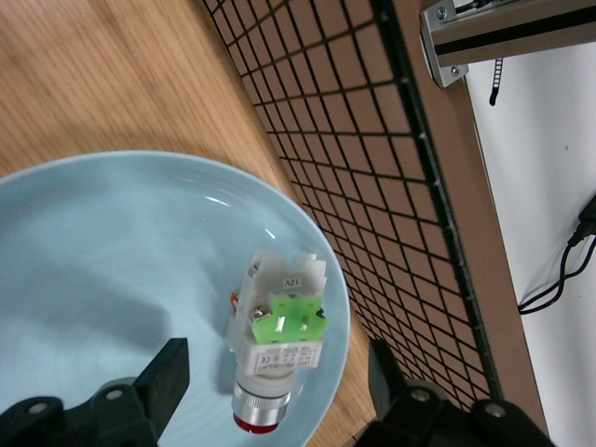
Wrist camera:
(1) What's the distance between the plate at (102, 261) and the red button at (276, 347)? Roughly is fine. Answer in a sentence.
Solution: The segment joining the plate at (102, 261) and the red button at (276, 347) has a length of 8 centimetres.
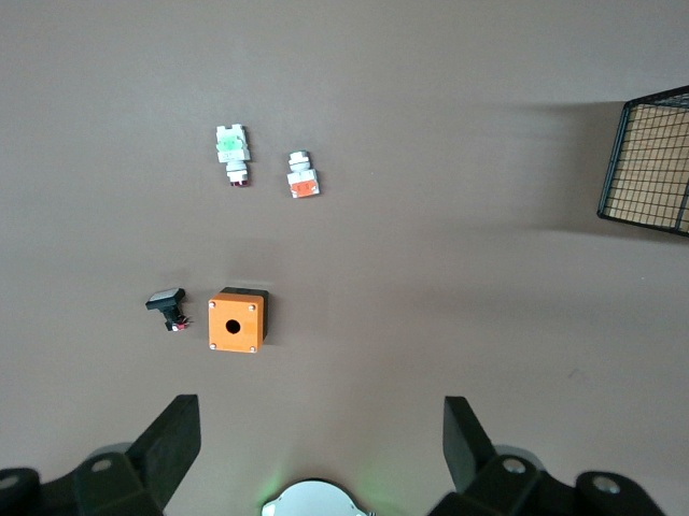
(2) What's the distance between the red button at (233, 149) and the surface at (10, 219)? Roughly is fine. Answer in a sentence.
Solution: The segment joining the red button at (233, 149) and the surface at (10, 219) has a length of 38 centimetres.
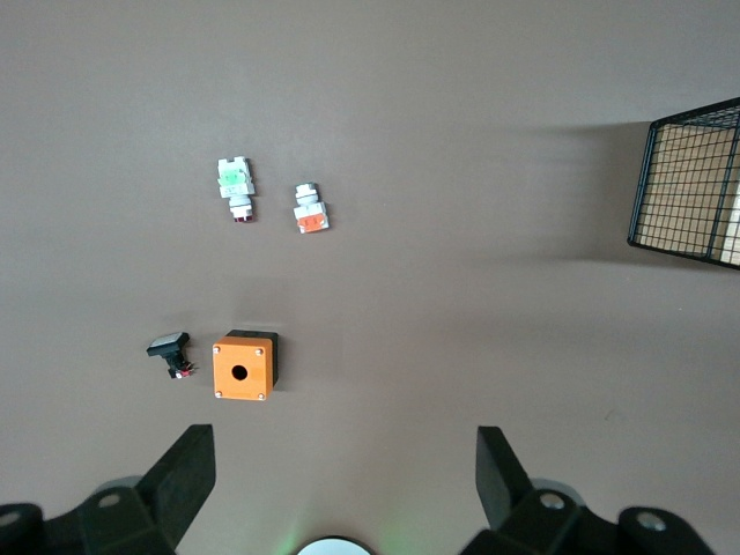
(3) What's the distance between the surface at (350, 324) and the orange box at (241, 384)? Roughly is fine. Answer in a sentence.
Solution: The segment joining the surface at (350, 324) and the orange box at (241, 384) has a length of 17 centimetres.
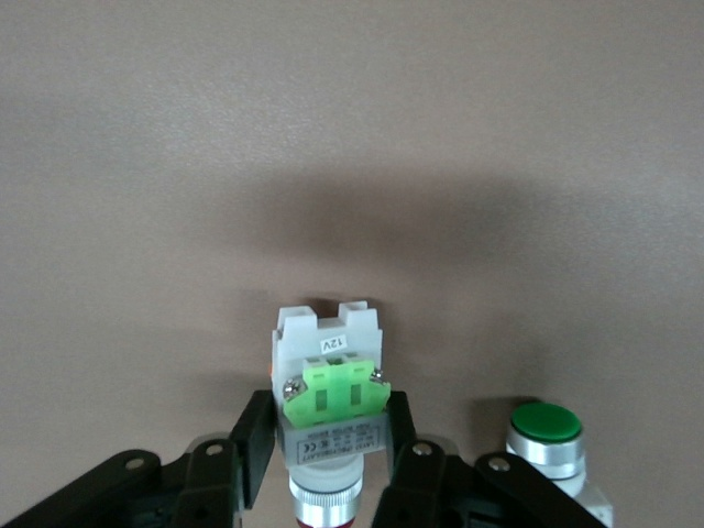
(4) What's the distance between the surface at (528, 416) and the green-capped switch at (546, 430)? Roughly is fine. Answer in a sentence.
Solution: The segment joining the surface at (528, 416) and the green-capped switch at (546, 430) has a length of 1 centimetre.
